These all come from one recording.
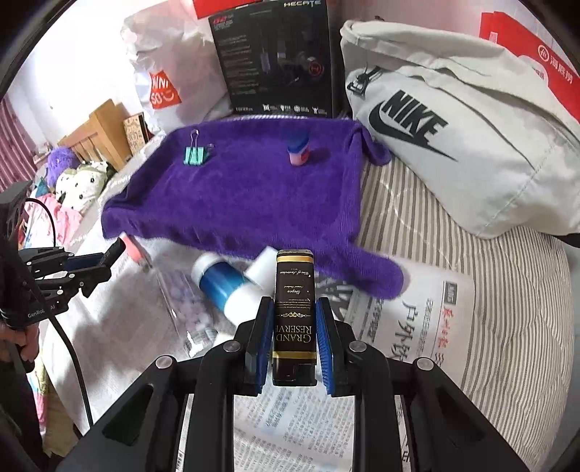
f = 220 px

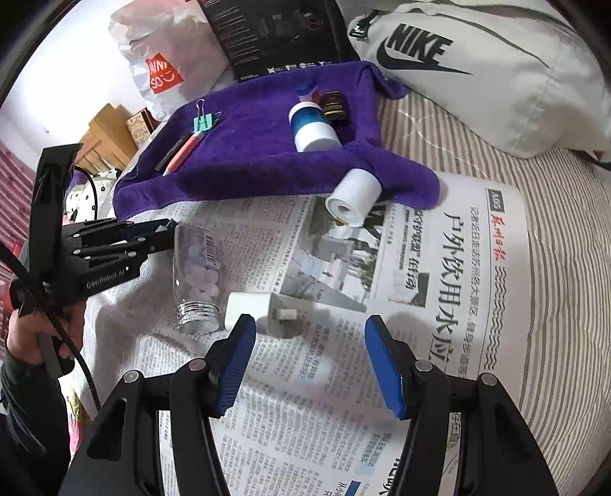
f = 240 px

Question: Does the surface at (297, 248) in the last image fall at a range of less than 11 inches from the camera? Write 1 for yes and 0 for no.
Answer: 1

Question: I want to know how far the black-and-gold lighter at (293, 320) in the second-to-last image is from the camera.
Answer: Around 4.3 inches.

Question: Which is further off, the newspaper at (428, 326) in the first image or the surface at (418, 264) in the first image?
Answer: The surface at (418, 264) in the first image is the more distant one.

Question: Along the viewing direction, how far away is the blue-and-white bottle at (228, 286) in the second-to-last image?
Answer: It's 6.4 inches away.

